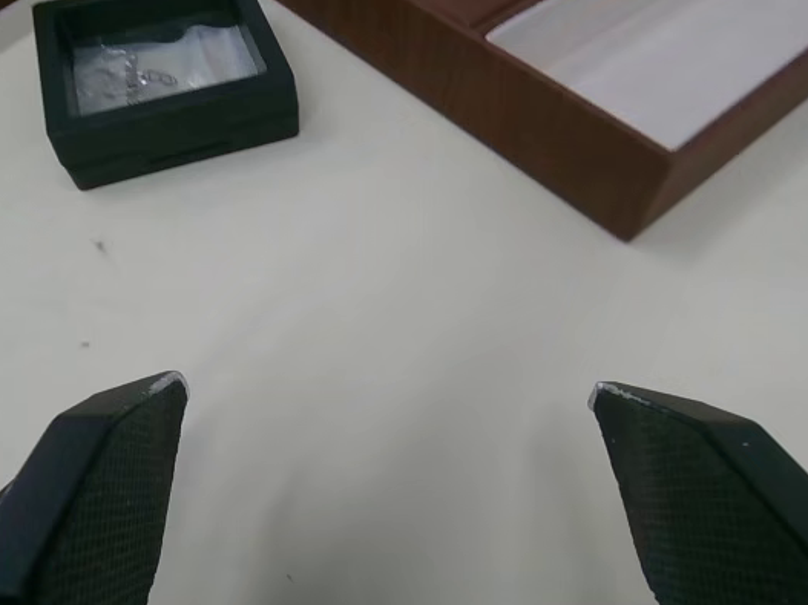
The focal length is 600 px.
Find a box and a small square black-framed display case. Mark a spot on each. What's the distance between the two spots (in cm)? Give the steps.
Box: at (617, 91), depth ≈ 17.7 cm
Small square black-framed display case: at (106, 147), depth ≈ 15.7 cm
Difference in the image plane ≈ 14.6 cm
Depth difference = 17.7 − 15.7 = 2.0 cm
Total distance = √(difference in the image plane² + depth difference²) = √(14.6² + 2.0²) = 14.7 cm
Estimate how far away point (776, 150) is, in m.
0.167
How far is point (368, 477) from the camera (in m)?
0.120
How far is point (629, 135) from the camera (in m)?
0.134
